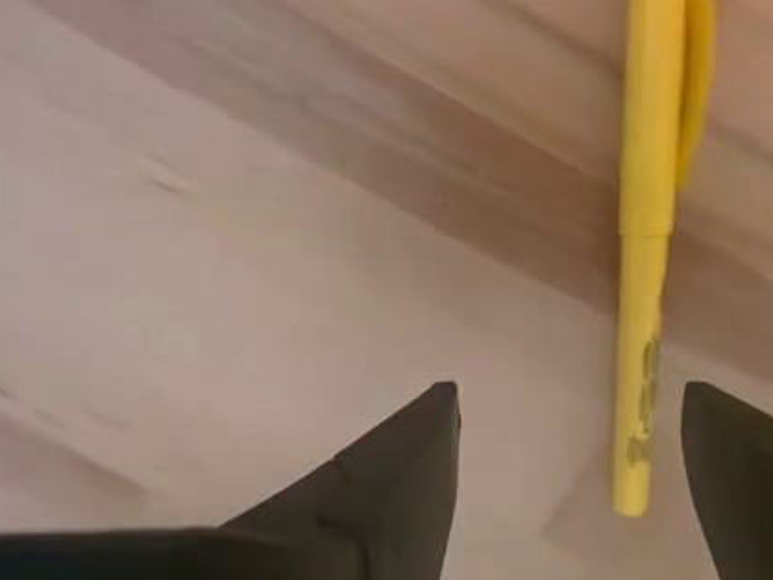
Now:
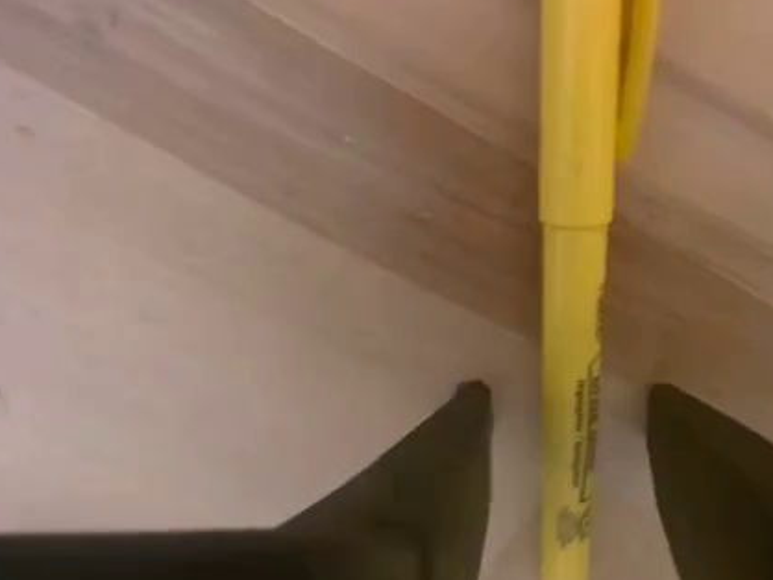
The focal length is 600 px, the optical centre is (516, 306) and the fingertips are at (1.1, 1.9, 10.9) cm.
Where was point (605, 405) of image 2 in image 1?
[663, 362]
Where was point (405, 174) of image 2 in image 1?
[521, 195]
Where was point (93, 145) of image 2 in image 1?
[297, 175]
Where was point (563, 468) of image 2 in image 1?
[632, 402]
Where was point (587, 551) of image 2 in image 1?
[648, 471]
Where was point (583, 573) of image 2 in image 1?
[645, 487]
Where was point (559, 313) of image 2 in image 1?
[632, 296]
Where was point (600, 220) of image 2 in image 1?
[663, 230]
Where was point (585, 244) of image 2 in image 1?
[652, 248]
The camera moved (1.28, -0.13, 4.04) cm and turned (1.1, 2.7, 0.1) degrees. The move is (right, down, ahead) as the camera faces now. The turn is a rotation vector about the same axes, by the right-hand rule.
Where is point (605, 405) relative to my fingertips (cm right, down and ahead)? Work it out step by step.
Same point in image 1: (663, 362)
Lens distortion: small
With the camera's turn undone = (663, 362) rotated by (-1.1, -2.7, -0.1) degrees = (634, 373)
Parallax in y = 373 - 405 = -32 px
Pixels from centre = 373 - 306 = 67 px
Depth = (focal length × move down - pixels from centre × move ahead) / parallax = (600 × (-0.13) - 67 × 4.04) / (-32) = (-78 - 270.68) / (-32) = -348.68 / (-32) = 10.9 cm
Right of the camera = (x - centre x) × depth / focal length = (605 - 516) × 10.9 / 600 = 1.6 cm
Down from the camera = (y - centre y) × depth / focal length = (405 - 306) × 10.9 / 600 = 1.8 cm
From the fingertips = (right, down, depth) - fingertips = (1.6, 1.8, 10.9) - (1.1, 1.9, 10.9) = (0.5, -0.1, 0.0) cm
Is that point where the fingertips would close? yes
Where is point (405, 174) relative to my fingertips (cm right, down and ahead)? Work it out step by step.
Same point in image 1: (521, 195)
Lens distortion: small
With the camera's turn undone = (521, 195) rotated by (-1.1, -2.7, -0.1) degrees = (493, 207)
Parallax in x = 493 - 405 = 88 px
Pixels from centre = 493 - 516 = -23 px
Depth = (focal length × move right - pixels from centre × move ahead) / parallax = (600 × 1.28 - (-23) × 4.04) / 88 = (768 - (-92.92)) / 88 = 860.92 / 88 = 9.8 cm
Right of the camera = (x - centre x) × depth / focal length = (405 - 516) × 9.8 / 600 = -1.8 cm
Down from the camera = (y - centre y) × depth / focal length = (174 - 306) × 9.8 / 600 = -2.2 cm
From the fingertips = (right, down, depth) - fingertips = (-1.8, -2.2, 9.8) - (1.1, 1.9, 10.9) = (-2.9, -4.1, -1.1) cm
Is that point where the fingertips would close? no
